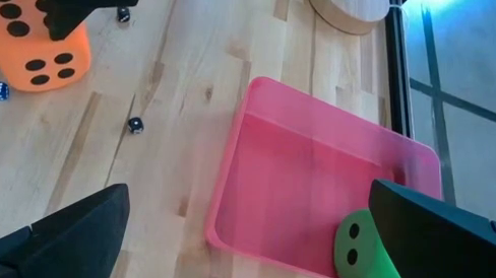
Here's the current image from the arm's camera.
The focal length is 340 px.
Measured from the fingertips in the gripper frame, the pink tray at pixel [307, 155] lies 9 centimeters right, 11 centimeters down and 30 centimeters forward.
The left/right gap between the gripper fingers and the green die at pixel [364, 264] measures 13 centimeters right.
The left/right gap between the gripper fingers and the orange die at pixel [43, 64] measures 19 centimeters left.
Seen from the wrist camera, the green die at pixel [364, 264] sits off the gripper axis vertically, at 17 centimeters down.
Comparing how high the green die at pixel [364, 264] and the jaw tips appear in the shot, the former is lower.
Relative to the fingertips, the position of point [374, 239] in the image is lower.
